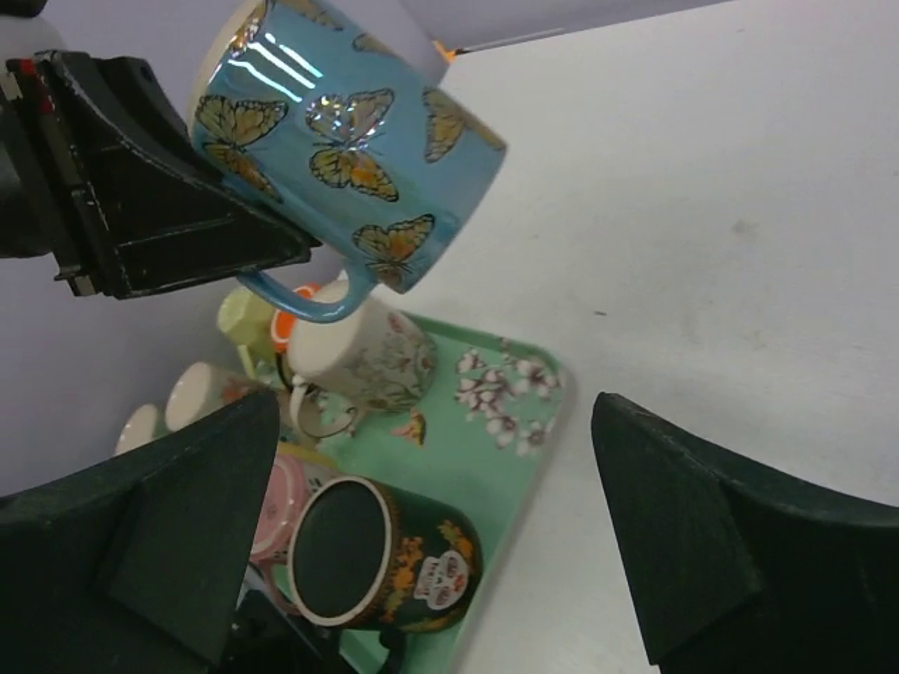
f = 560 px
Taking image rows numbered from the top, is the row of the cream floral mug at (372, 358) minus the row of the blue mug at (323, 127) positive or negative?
Positive
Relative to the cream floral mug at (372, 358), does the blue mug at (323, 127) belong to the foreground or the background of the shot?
The foreground
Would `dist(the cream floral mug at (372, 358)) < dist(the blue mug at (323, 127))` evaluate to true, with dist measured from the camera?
No
